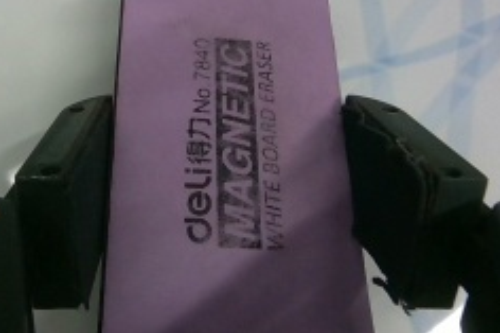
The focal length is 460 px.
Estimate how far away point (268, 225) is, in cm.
8.1
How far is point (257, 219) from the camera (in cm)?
8.2
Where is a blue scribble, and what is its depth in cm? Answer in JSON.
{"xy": [486, 37], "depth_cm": 15.0}
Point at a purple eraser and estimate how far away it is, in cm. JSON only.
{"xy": [236, 293], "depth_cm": 7.7}
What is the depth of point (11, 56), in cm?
13.4
